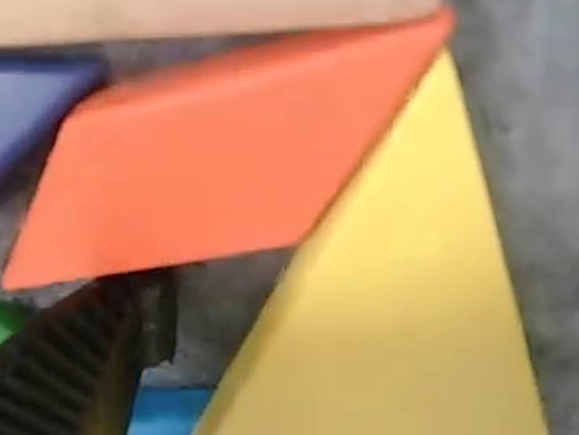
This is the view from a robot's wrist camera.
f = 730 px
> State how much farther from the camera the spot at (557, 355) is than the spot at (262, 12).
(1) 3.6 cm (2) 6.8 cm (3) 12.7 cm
(1) 3.6 cm
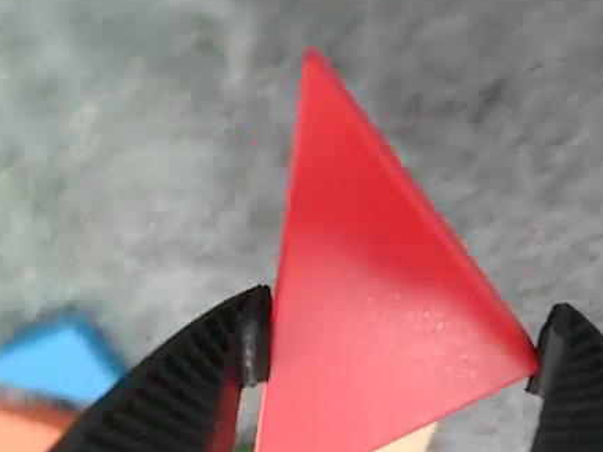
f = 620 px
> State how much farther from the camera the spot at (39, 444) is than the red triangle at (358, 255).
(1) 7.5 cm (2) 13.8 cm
(1) 7.5 cm
